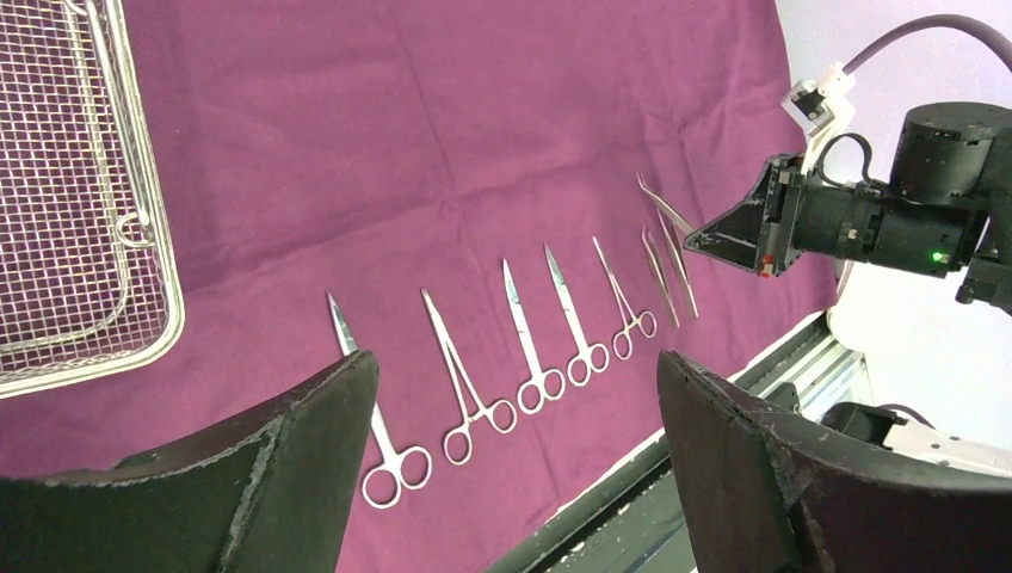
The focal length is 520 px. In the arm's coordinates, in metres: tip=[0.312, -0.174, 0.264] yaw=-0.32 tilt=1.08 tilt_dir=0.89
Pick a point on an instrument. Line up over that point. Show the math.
Instrument: at (392, 466)
Going straight down, the gripper lands at: (318, 343)
Error right in the image ~ 0.056 m
Error up in the image ~ -0.090 m
Image right, in the arm's axes = (cos(yaw), sin(yaw)) = (cos(-0.32), sin(-0.32)) = (0.949, -0.315)
Image up, in the arm's axes = (-sin(yaw), cos(yaw)) = (0.315, 0.949)
Move = error right * image right + error up * image up = 0.056 * (0.949, -0.315) + (-0.090) * (0.315, 0.949) = (0.025, -0.103) m
Target = tip + move = (0.312, -0.174) + (0.025, -0.103) = (0.337, -0.277) m
Distance to move = sqrt(0.025**2 + (-0.103)**2) = 0.106 m
Already lined up (within 0.02 m)? 0.106 >= 0.02, so no
